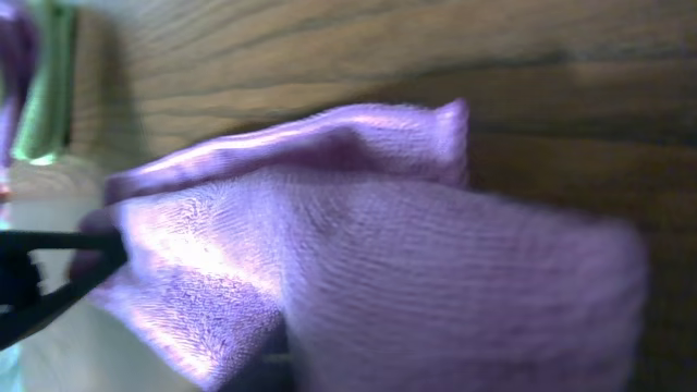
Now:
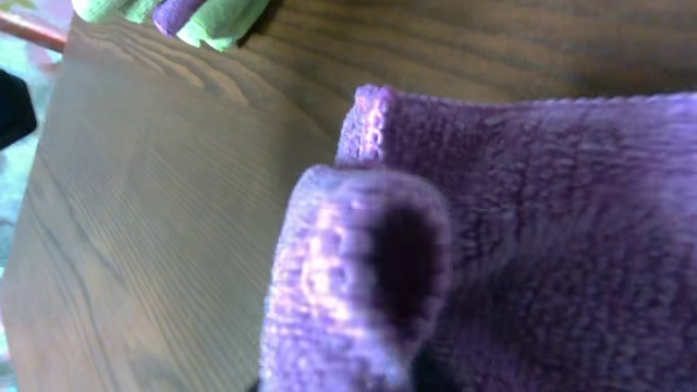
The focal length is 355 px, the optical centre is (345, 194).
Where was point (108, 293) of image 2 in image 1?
[64, 363]
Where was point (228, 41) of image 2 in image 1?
[52, 155]
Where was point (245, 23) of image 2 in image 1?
[55, 139]
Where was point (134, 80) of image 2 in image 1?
[39, 201]
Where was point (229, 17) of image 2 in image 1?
[37, 142]
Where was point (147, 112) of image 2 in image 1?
[48, 221]
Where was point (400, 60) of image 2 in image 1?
[108, 132]
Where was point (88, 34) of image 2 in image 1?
[15, 181]
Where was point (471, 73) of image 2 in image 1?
[125, 127]
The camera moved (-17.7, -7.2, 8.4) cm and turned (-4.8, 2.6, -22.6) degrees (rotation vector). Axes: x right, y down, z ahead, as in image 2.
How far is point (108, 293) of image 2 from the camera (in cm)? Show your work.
Match in image 1: (64, 363)
Lens distortion: small
Corrected for the turn = (64, 363) rotated by (4.8, -2.6, 22.6) degrees = (5, 210)
Parallax in x = 5 − 108 = -103 px
Pixels from centre = 5 − 345 = -340 px
Depth = (focal length × move right − pixels from centre × move ahead) ÷ parallax = (355 × (-17.7) − (-340) × 8.4) ÷ (-103) = (-6283.5 − (-2856)) ÷ (-103) = -3427.5 ÷ (-103) = 33.3 cm
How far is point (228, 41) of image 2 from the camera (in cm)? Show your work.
Match in image 1: (52, 155)
Lens distortion: small
Corrected for the turn = (52, 155) rotated by (4.8, -2.6, 22.6) degrees = (62, 2)
Parallax in x = 62 − 228 = -166 px
Pixels from centre = 62 − 345 = -283 px
Depth = (focal length × move right − pixels from centre × move ahead) ÷ parallax = (355 × (-17.7) − (-283) × 8.4) ÷ (-166) = (-6283.5 − (-2377.2)) ÷ (-166) = -3906.3 ÷ (-166) = 23.5 cm
